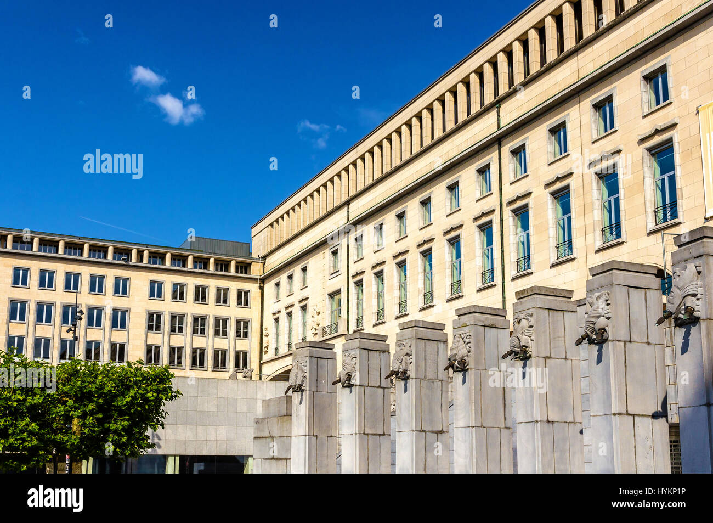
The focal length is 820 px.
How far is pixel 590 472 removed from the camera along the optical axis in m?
20.0

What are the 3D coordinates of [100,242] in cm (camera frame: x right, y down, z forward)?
(-2249, -164, 7162)

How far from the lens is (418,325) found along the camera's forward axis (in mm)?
29531

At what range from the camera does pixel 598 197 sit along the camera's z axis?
1379 inches

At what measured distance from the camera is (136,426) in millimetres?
48406

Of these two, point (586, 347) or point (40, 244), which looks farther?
point (40, 244)

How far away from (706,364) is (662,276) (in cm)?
1564

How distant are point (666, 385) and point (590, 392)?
12.0 feet

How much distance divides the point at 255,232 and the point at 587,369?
56.1 m

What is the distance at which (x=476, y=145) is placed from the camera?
1698 inches

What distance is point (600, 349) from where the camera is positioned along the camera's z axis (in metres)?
19.7

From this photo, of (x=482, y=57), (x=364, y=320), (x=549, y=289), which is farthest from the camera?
(x=364, y=320)

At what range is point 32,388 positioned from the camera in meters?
45.3

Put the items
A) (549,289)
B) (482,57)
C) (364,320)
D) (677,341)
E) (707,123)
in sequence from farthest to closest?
(364,320), (482,57), (707,123), (549,289), (677,341)

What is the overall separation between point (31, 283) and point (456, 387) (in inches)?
2023

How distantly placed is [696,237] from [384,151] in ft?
124

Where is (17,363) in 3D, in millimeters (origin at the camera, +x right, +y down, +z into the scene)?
(-18794, 5652, 45250)

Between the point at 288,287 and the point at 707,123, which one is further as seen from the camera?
the point at 288,287

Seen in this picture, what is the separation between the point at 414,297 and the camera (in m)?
48.2

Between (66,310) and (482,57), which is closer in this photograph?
(482,57)

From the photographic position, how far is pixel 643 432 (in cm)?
1933
